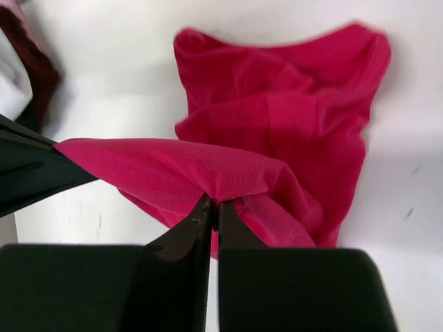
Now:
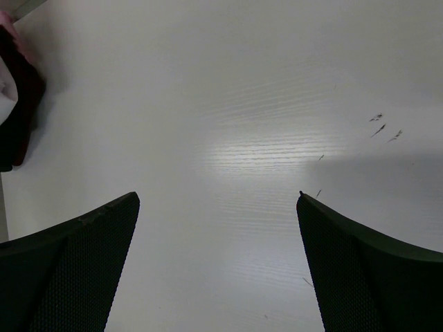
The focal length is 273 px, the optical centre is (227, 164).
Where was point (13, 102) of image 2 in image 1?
[26, 96]
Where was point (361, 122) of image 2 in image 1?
out of view
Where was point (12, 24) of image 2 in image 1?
[20, 7]
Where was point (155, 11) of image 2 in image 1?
out of view
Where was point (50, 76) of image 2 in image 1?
[65, 66]
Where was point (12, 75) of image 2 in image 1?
[22, 64]
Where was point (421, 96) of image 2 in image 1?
out of view
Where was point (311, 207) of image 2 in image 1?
on the gripper
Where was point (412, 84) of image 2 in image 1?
out of view
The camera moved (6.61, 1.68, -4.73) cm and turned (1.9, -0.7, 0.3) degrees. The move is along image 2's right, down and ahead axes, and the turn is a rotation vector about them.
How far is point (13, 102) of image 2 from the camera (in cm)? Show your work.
Match in image 1: (26, 96)
Lens distortion: small
Corrected for the turn = (26, 96) rotated by (-1.9, 0.7, -0.3) degrees = (32, 107)
Disparity in x = 32 − 13 = 19 px
Pixels from centre = 32 − 227 = -195 px
Depth = (focal length × move right − pixels from centre × move ahead) ÷ disparity = (273 × 6.61 − (-195) × (-4.73)) ÷ 19 = (1804.53 − 922.35) ÷ 19 = 882.18 ÷ 19 = 46.4 cm
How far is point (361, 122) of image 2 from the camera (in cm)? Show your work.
Match in image 1: out of view, so can't triangulate
Depth by eye ≈ 24.6 cm
